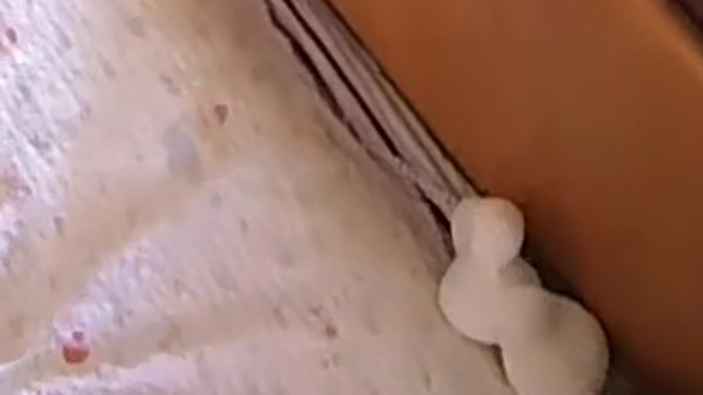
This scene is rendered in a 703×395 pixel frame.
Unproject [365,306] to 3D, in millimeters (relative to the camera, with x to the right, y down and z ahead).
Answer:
(9, 66, 738)

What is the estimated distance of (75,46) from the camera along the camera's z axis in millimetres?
778

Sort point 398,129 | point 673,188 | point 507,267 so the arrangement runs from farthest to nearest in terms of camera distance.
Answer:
point 398,129, point 507,267, point 673,188

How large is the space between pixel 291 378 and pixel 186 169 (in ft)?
0.477

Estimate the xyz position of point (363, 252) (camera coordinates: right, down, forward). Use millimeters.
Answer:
(7, 33, 750)

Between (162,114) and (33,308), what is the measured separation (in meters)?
0.147

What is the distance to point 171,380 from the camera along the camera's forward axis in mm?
749

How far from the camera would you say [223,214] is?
75.7cm

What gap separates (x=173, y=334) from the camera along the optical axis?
76.5 cm

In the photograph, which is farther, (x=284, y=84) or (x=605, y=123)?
(x=284, y=84)

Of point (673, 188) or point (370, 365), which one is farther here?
point (370, 365)

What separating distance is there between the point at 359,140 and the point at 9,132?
0.234 metres

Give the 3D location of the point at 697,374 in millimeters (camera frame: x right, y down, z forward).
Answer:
(185, 95, 668)

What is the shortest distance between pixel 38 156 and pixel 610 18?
1.214 ft

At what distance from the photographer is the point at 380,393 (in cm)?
73.0

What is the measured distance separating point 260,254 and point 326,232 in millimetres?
42

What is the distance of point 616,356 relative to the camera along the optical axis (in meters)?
0.748

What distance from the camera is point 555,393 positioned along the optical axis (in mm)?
725

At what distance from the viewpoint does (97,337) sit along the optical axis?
2.482ft

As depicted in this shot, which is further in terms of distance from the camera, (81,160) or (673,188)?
(81,160)

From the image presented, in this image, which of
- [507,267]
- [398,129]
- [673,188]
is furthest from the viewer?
[398,129]

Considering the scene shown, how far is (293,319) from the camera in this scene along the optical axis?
29.16 inches

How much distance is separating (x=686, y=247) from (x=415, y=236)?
220 mm
